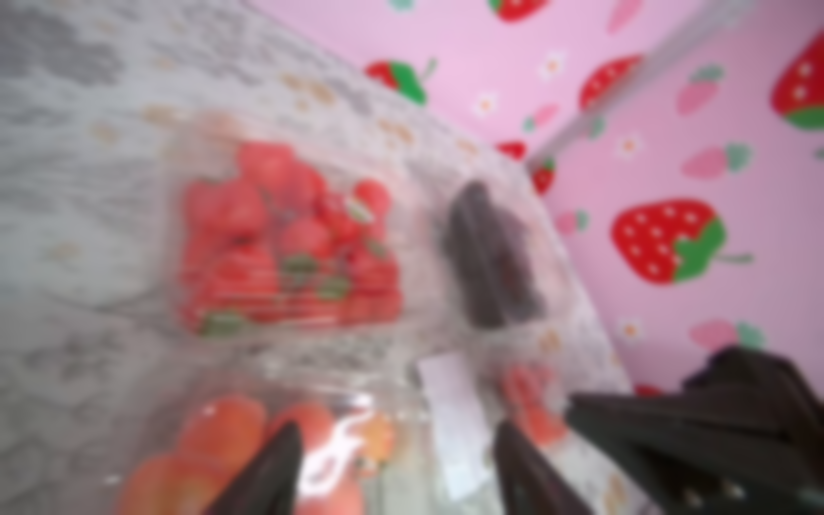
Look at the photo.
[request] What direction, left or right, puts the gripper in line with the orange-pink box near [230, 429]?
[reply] left
